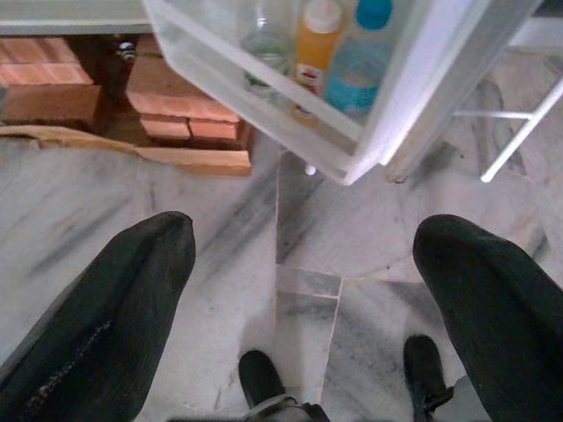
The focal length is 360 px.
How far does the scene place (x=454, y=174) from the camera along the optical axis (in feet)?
2.657

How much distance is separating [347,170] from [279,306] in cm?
36.9

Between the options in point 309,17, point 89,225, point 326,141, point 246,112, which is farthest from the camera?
point 89,225

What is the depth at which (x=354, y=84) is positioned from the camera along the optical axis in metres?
0.340

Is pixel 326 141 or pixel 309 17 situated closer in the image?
pixel 309 17

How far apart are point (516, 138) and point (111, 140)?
2.692 feet

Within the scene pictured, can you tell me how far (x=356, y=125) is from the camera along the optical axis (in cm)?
36.1

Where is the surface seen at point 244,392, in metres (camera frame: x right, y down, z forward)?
(-0.071, 0.320, 0.634)

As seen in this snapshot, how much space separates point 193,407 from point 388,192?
56.7cm

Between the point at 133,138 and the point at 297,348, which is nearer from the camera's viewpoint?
the point at 297,348

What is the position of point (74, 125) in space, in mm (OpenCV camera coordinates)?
(-456, -187, 779)

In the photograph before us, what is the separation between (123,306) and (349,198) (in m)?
0.737

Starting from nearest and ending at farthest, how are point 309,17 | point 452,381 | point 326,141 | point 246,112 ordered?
point 309,17 < point 326,141 < point 246,112 < point 452,381

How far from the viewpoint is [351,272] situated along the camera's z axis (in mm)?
722

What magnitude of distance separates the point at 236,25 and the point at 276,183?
16.20 inches

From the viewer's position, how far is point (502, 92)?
0.888 m

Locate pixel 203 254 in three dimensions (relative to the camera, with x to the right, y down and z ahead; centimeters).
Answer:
(-16.3, 8.7, 72.9)

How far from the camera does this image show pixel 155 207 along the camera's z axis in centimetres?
76.5

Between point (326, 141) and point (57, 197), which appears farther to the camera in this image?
point (57, 197)

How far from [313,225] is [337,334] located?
0.722 feet

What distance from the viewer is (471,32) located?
0.870ft

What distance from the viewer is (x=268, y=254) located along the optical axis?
0.731 m

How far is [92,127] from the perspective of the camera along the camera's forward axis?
784mm
